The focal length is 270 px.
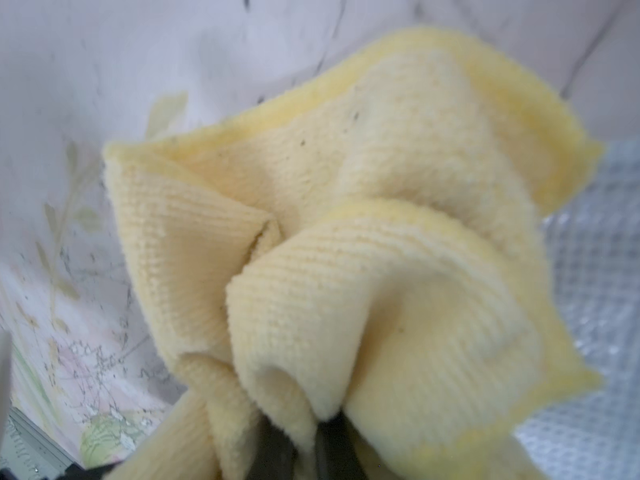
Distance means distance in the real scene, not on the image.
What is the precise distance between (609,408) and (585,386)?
0.044ft

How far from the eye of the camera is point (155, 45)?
0.302ft

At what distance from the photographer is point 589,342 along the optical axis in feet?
0.240

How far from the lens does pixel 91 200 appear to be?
136mm

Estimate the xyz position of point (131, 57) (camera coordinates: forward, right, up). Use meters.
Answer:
(0.098, -0.073, 0.066)

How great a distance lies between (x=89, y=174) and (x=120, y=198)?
106mm

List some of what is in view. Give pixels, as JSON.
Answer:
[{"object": "bunched yellow towelling cloth", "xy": [377, 249]}]

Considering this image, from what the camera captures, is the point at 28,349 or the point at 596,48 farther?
the point at 28,349

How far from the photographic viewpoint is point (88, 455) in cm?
28.7

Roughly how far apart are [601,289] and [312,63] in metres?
0.089

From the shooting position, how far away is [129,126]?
109 mm

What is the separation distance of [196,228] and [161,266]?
0.45 inches

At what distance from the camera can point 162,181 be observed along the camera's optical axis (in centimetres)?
6.0

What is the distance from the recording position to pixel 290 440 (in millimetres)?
67

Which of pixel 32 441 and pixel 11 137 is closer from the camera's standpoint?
pixel 11 137

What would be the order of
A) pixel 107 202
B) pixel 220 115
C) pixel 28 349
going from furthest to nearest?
pixel 28 349, pixel 107 202, pixel 220 115

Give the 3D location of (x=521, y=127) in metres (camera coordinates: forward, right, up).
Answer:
(0.064, 0.045, 0.024)

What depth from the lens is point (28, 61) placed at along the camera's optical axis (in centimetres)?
12.1
